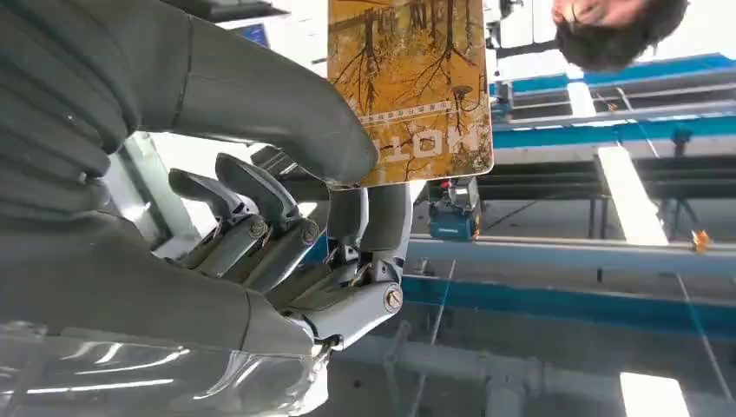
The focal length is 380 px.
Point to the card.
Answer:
(410, 87)

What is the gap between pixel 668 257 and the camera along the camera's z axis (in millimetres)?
1959
